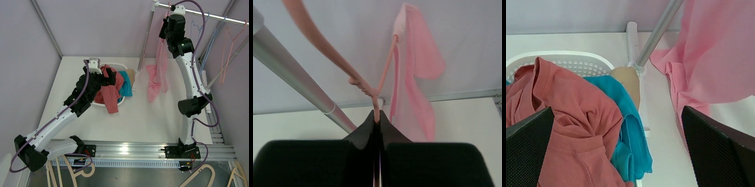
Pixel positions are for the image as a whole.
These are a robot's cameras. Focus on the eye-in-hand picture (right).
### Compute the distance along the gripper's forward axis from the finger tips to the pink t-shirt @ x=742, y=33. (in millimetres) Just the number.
233

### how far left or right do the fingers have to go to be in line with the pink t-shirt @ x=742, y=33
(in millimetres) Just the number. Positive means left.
-219

